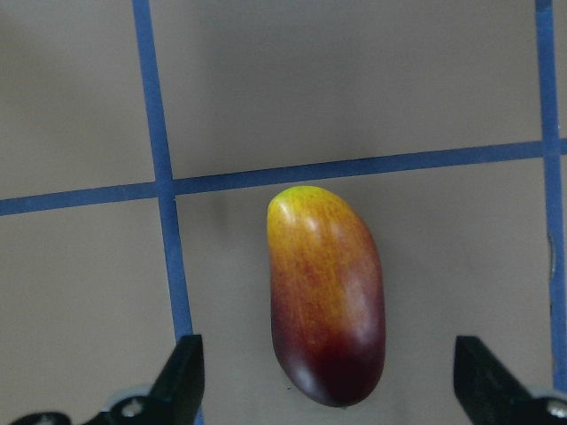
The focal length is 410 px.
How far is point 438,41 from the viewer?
0.242 m

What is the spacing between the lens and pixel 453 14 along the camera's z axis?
0.240 meters

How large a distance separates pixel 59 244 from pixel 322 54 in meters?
0.196

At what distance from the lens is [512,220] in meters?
0.251

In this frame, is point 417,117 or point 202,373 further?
point 417,117

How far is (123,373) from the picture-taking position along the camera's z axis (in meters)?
0.259

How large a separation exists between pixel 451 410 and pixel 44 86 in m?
0.321

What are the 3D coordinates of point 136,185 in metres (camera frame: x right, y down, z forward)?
(-0.090, -0.017, 0.249)

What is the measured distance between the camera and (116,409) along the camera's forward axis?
101 mm

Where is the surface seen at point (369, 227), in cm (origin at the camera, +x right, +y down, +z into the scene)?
(5.1, 0.8, 25.1)

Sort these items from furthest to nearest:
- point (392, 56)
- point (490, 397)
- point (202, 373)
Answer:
point (392, 56) > point (202, 373) > point (490, 397)

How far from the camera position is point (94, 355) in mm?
258

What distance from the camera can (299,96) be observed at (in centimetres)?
24.5

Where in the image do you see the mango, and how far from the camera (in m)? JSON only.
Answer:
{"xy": [326, 297], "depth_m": 0.204}

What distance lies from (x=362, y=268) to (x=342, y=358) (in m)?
0.046

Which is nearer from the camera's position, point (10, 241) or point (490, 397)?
point (490, 397)

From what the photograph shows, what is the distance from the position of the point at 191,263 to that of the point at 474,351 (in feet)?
0.558

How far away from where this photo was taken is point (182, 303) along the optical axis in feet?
0.837
